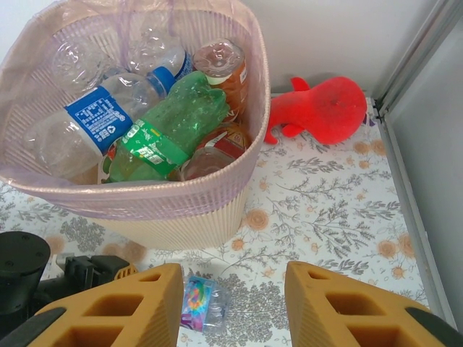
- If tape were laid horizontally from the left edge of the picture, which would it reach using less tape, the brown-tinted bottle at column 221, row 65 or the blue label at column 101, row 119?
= the blue label
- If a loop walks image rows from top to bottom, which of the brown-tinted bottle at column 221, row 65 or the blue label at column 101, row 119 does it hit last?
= the blue label
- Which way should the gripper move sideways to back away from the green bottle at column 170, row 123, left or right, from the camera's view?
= right
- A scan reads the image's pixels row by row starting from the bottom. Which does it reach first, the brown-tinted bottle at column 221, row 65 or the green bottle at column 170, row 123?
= the green bottle
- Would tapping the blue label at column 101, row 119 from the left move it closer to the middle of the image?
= yes
